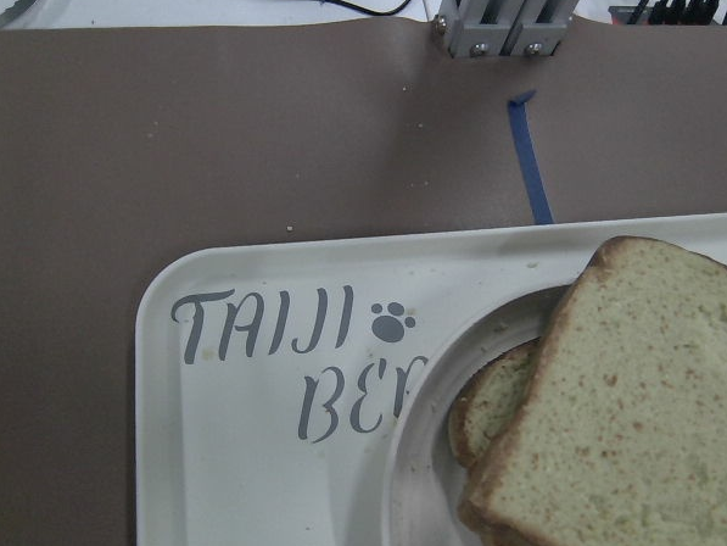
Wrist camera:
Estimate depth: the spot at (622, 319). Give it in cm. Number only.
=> 21.7
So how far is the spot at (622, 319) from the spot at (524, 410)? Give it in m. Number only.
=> 0.056
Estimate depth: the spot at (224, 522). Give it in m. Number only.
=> 0.218
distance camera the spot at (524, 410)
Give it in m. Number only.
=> 0.197
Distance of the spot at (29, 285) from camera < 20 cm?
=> Nope
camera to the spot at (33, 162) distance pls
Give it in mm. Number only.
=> 269
